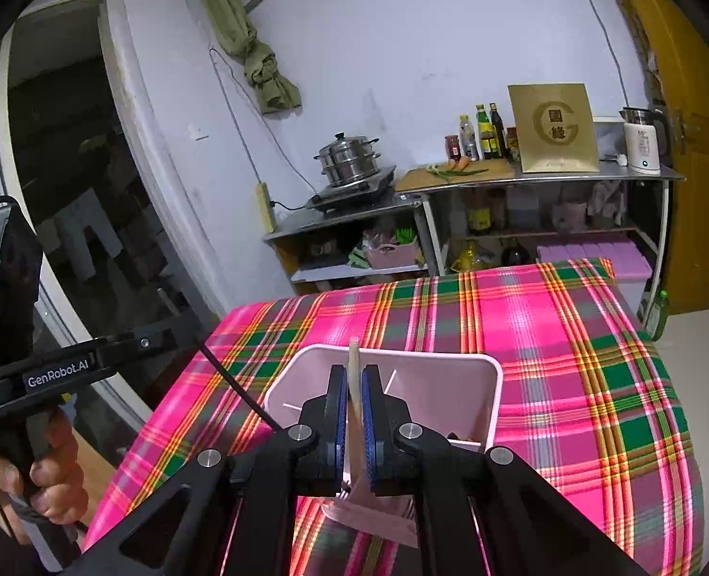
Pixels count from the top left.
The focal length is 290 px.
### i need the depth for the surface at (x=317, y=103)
Somewhere near 131.0 centimetres.

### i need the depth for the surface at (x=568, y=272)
Somewhere near 38.0 centimetres.

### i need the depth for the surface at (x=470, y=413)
Somewhere near 17.3 centimetres.

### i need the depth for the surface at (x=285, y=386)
Somewhere near 20.1 centimetres.

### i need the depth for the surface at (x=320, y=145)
Somewhere near 145.0 centimetres.

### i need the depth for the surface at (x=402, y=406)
Somewhere near 9.1 centimetres.

